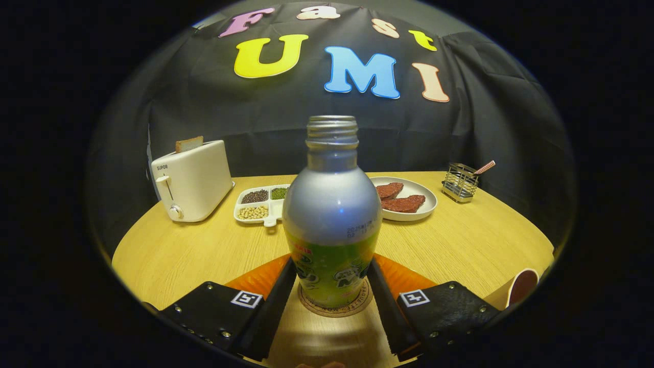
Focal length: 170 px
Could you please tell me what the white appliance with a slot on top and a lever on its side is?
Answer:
It is a toaster with what looks like a slice of bread sticking out of the top.
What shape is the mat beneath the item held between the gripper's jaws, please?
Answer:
The mat is round.
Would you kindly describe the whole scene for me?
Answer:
A gripper reaches around a silver and green bottle standing on a coaster on a wooden table. Behind it are a white toaster, a divided dish of small foods, a plate of reddish-brown pieces that look like meat, and a small wire basket. Colourful letters spelling "Fast UMI" are attached to a black cloth in the background.
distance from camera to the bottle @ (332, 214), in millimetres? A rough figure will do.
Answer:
about 78 mm
